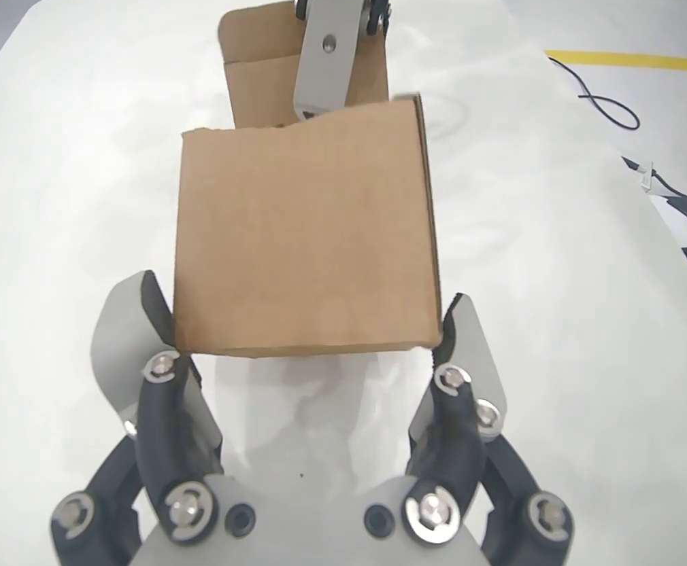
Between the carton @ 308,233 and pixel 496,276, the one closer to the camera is the carton @ 308,233.
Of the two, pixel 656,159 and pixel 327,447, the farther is pixel 656,159.
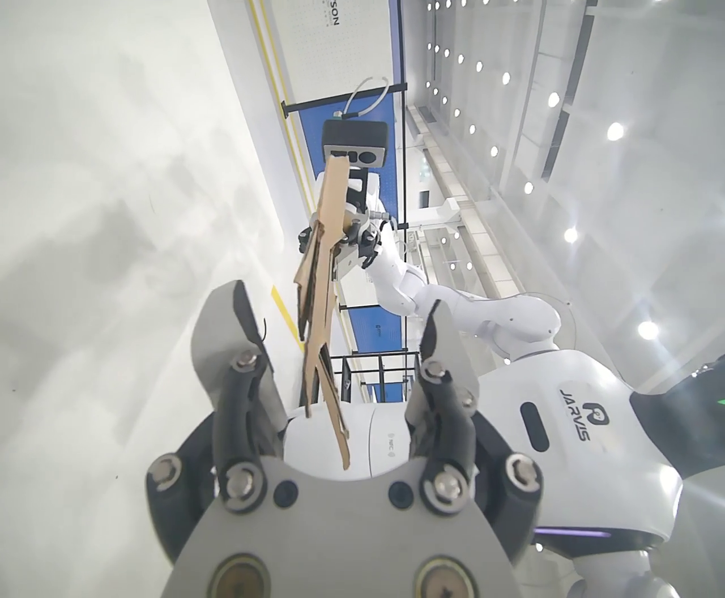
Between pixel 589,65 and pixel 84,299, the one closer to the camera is pixel 84,299.
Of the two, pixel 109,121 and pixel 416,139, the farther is pixel 416,139.
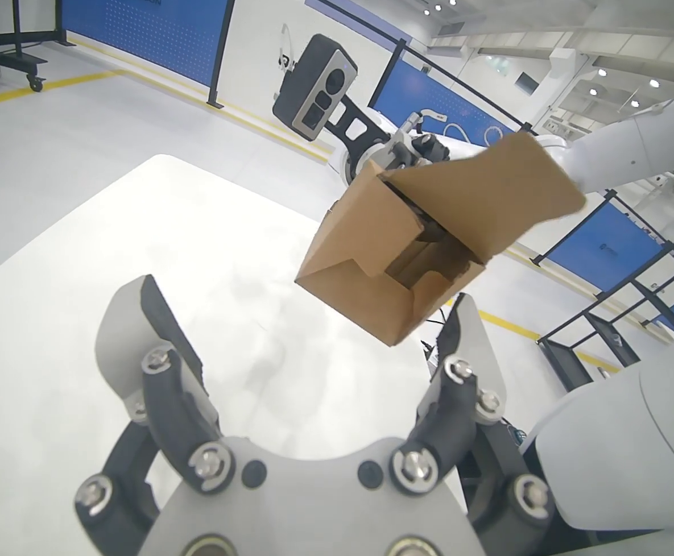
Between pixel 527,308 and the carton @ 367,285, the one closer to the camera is the carton @ 367,285.
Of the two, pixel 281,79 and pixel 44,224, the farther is pixel 281,79.
